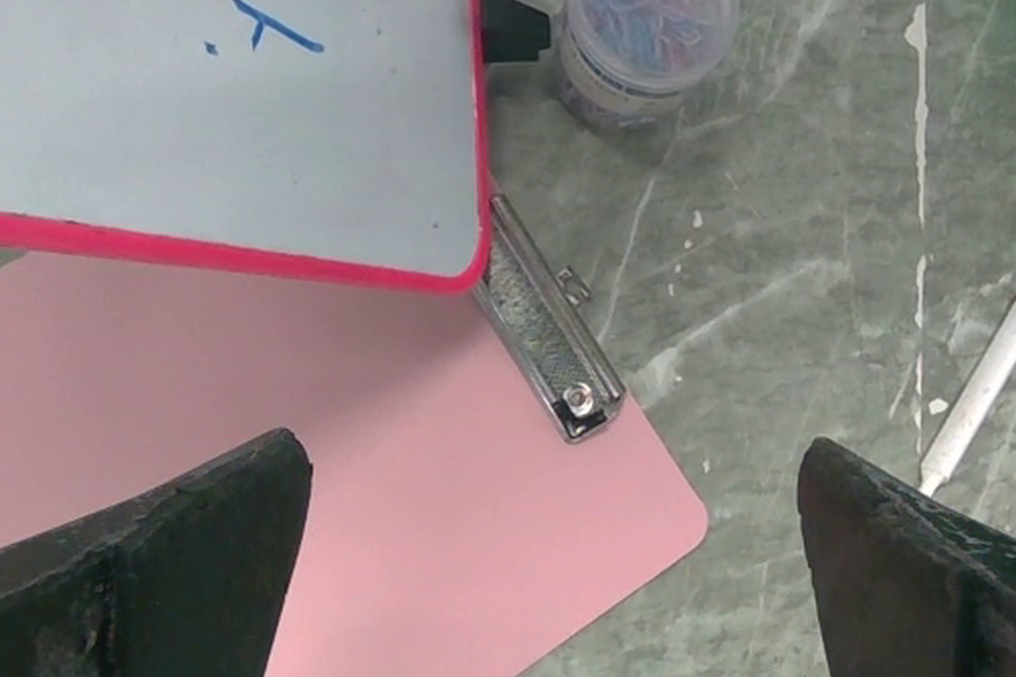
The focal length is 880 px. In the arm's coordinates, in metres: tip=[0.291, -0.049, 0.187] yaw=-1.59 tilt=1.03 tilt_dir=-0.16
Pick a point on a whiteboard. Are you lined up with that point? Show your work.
Whiteboard: at (138, 43)
Going straight down, the gripper lands at: (460, 448)
Gap right in the image ≈ -0.083 m
Gap up in the image ≈ 0.084 m
Image right, in the arm's axes = (cos(yaw), sin(yaw)) = (cos(-1.59), sin(-1.59)) = (-0.019, -1.000)
Image up, in the arm's axes = (-sin(yaw), cos(yaw)) = (1.000, -0.019)
Move = gap right * image right + gap up * image up = -0.083 * (-0.019, -1.000) + 0.084 * (1.000, -0.019) = (0.086, 0.081) m
New position = tip + move = (0.291, -0.049) + (0.086, 0.081) = (0.377, 0.032) m
Distance to move = sqrt(0.086^2 + 0.081^2) = 0.118 m
Lined up (within 0.02 m)? 0.118 >= 0.02, so no
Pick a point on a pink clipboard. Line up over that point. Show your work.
Pink clipboard: at (91, 368)
Going straight down, the gripper lands at: (460, 448)
Gap right in the image ≈ -0.128 m
Gap up in the image ≈ 0.026 m
Image right, in the arm's axes = (cos(yaw), sin(yaw)) = (cos(-1.59), sin(-1.59)) = (-0.019, -1.000)
Image up, in the arm's axes = (-sin(yaw), cos(yaw)) = (1.000, -0.019)
Move = gap right * image right + gap up * image up = -0.128 * (-0.019, -1.000) + 0.026 * (1.000, -0.019) = (0.028, 0.128) m
New position = tip + move = (0.291, -0.049) + (0.028, 0.128) = (0.319, 0.079) m
Distance to move = sqrt(0.028^2 + 0.128^2) = 0.131 m
Lined up before moving (within 0.02 m)? 0.131 >= 0.02, so no
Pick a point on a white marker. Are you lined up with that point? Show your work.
White marker: at (994, 366)
Going straight down, the gripper lands at: (460, 448)
Gap right in the image ≈ 0.221 m
Gap up in the image ≈ 0.035 m
Image right, in the arm's axes = (cos(yaw), sin(yaw)) = (cos(-1.59), sin(-1.59)) = (-0.019, -1.000)
Image up, in the arm's axes = (-sin(yaw), cos(yaw)) = (1.000, -0.019)
Move = gap right * image right + gap up * image up = 0.221 * (-0.019, -1.000) + 0.035 * (1.000, -0.019) = (0.031, -0.222) m
New position = tip + move = (0.291, -0.049) + (0.031, -0.222) = (0.322, -0.271) m
Distance to move = sqrt(0.031^2 + (-0.222)^2) = 0.224 m
Lined up (within 0.02 m)? 0.224 >= 0.02, so no
